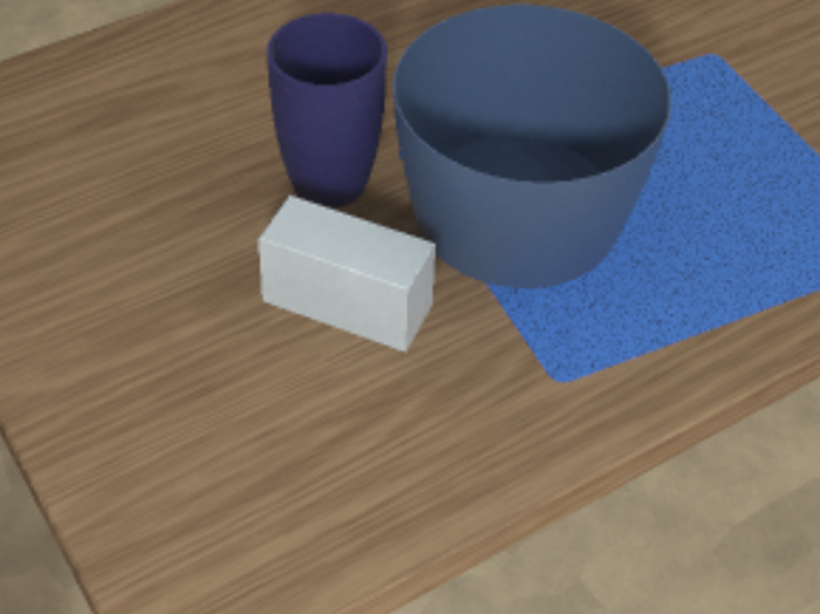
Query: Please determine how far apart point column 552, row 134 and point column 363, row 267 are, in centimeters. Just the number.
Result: 22.1
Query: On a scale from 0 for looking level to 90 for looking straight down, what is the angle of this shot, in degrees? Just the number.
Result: 49
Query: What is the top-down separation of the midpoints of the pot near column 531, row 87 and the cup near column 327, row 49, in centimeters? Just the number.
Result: 13.3
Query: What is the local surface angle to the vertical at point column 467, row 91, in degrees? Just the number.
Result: 10
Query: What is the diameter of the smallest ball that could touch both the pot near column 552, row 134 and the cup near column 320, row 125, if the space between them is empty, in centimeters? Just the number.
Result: 0.7
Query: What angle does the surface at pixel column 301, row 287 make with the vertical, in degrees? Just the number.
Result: 0
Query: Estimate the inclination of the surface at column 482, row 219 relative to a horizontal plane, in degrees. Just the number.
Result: 82
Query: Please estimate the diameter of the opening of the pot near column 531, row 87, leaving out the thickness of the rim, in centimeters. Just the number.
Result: 17.2
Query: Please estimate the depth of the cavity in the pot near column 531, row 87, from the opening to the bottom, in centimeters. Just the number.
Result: 10.3
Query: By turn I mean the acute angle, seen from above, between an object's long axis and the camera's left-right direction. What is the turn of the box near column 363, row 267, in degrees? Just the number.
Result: 24
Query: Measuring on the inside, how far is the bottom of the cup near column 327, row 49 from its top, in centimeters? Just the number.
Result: 11.4
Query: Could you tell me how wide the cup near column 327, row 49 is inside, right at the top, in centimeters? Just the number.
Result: 7.1
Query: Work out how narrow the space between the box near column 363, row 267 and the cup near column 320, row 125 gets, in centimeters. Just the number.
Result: 4.0
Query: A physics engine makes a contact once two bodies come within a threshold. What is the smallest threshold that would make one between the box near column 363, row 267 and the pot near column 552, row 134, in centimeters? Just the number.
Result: 2.3
